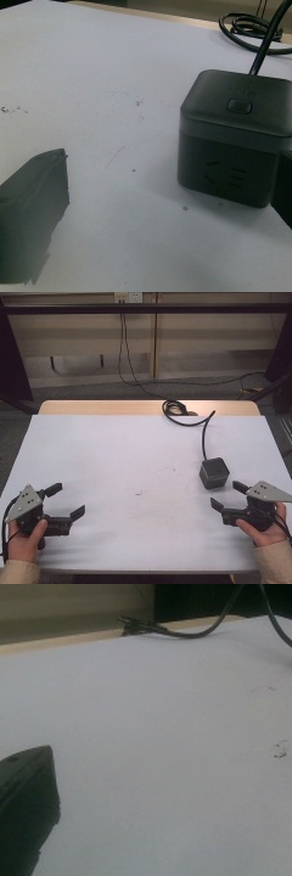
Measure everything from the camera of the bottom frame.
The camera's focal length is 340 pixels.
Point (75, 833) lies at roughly 18.4 cm from the camera.
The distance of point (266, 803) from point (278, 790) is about 1.7 cm.
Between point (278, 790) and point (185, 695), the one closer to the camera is point (278, 790).
